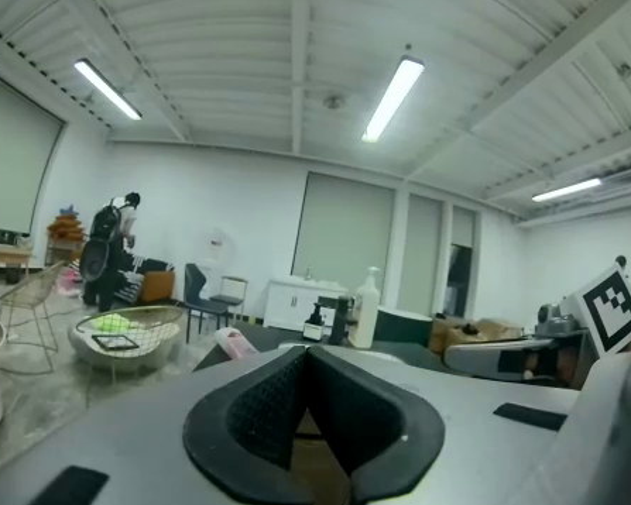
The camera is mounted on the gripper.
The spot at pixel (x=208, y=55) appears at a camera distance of 155.0 centimeters.
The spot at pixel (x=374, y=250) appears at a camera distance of 361.5 centimeters.
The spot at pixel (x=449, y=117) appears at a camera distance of 204.5 centimeters.
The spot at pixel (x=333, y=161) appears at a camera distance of 332.0 centimeters.
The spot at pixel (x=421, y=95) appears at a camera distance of 183.4 centimeters.
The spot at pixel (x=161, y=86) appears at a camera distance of 192.5 centimeters.
